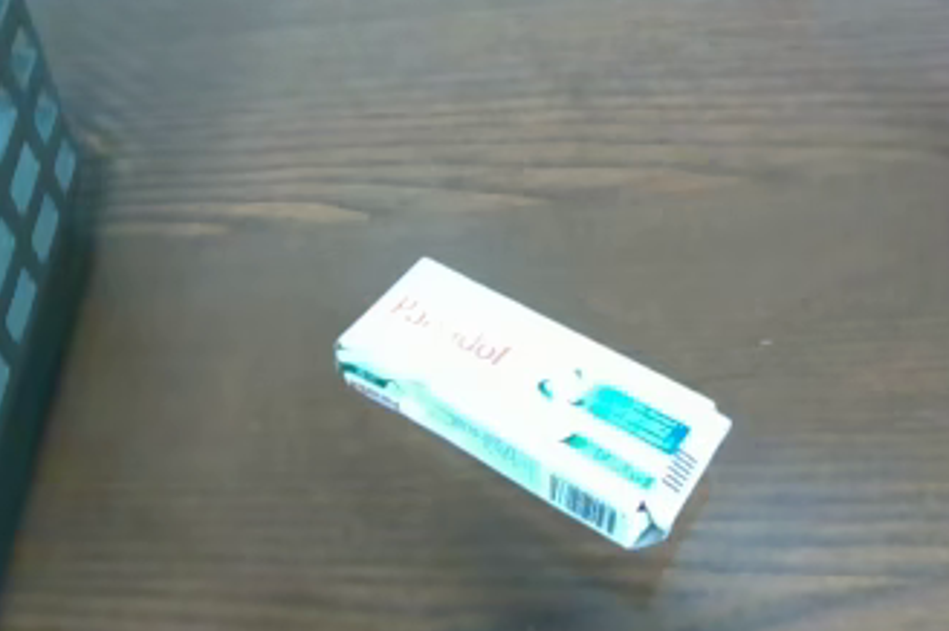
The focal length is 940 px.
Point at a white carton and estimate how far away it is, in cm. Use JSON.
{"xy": [588, 429], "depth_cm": 30.2}
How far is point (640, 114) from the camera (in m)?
0.417
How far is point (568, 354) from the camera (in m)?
0.317
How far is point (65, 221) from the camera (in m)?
0.353
